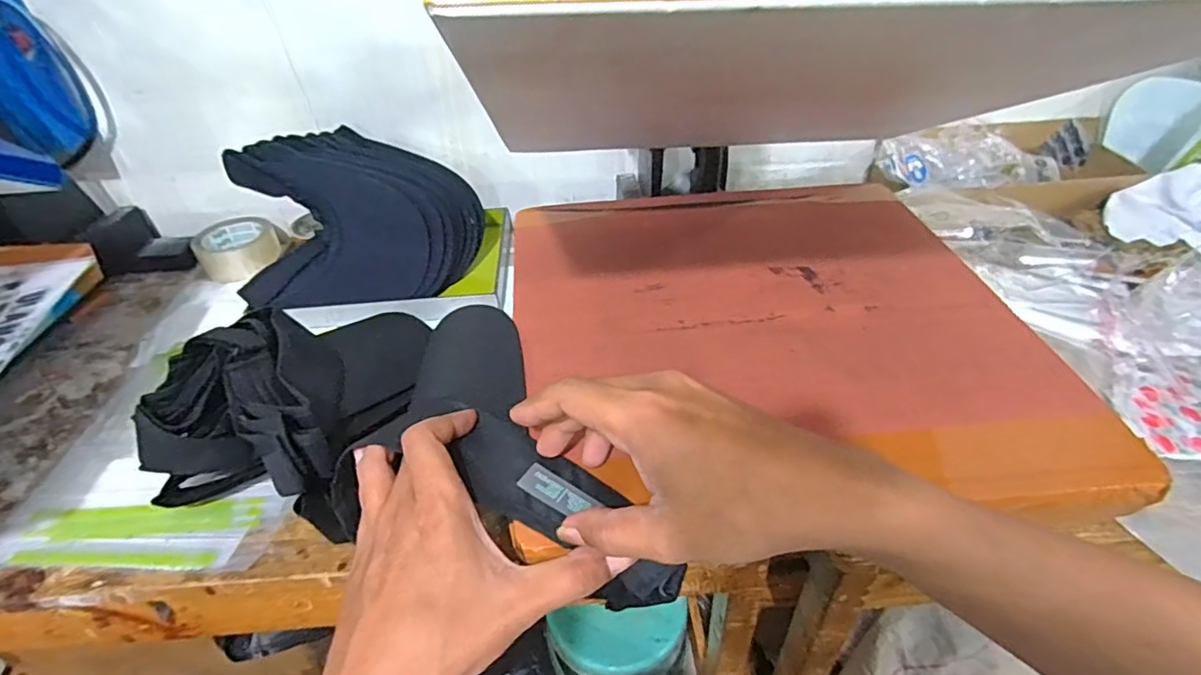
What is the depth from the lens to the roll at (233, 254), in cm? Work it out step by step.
Edges: (203, 270), (274, 224)
Physical size parallel to the image plane ~ 11.8 cm
Size in the image = sqrt((274 - 203)**2 + (270 - 224)**2) = 85 px
Focal length ~ 590 px
Distance from the camera = focal length * physical size / size in the image = 590 * 11.8 / 85 = 81.9 cm
